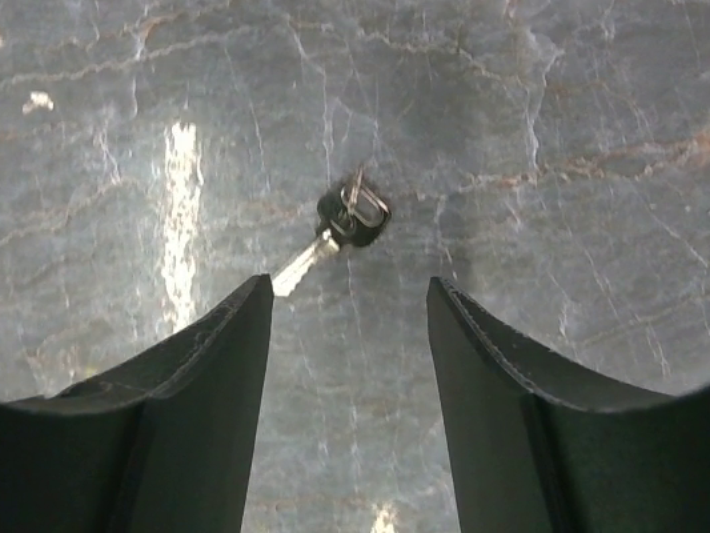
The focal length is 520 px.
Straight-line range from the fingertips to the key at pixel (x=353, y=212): 0.04 meters.
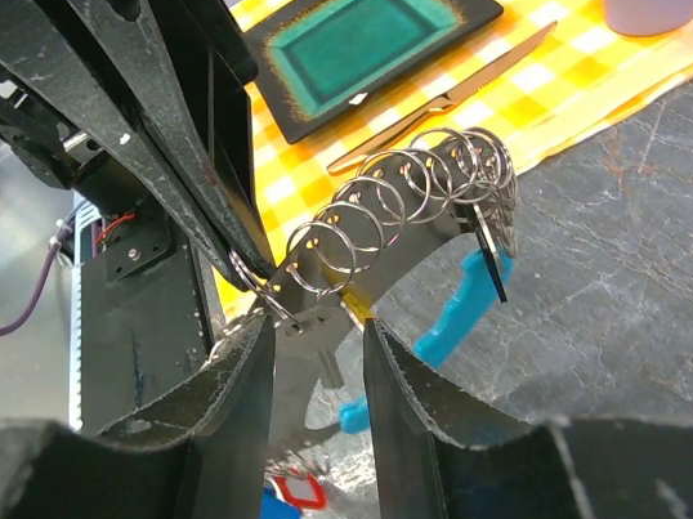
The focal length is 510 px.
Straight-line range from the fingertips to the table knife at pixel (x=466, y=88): 0.31 meters.
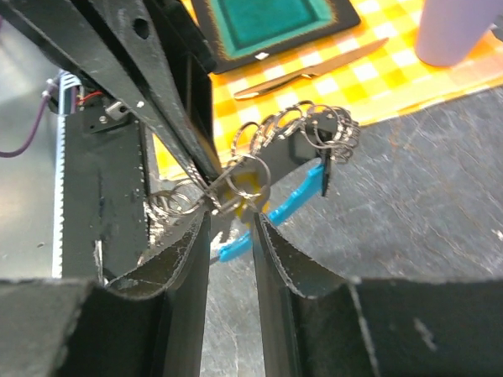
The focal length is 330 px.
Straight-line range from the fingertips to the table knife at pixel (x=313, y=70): 0.34 meters.
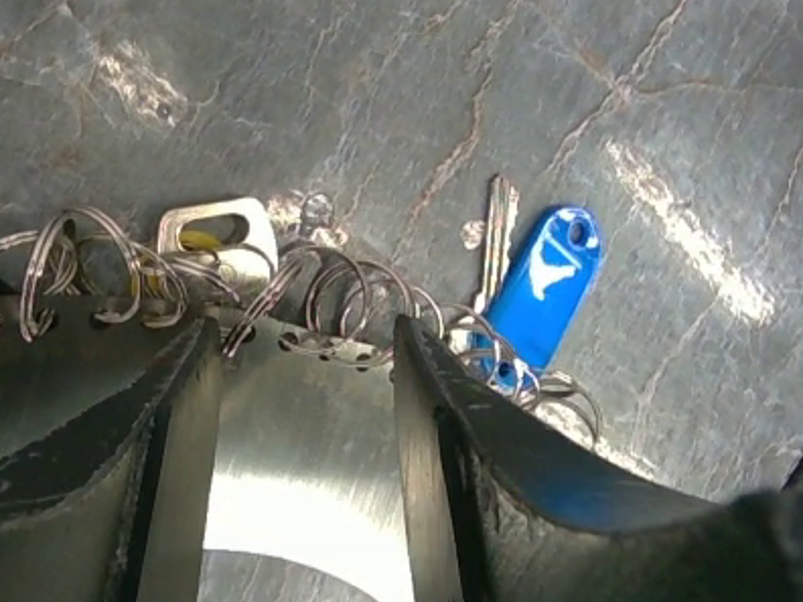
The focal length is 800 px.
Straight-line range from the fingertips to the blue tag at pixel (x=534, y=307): 0.07 meters.
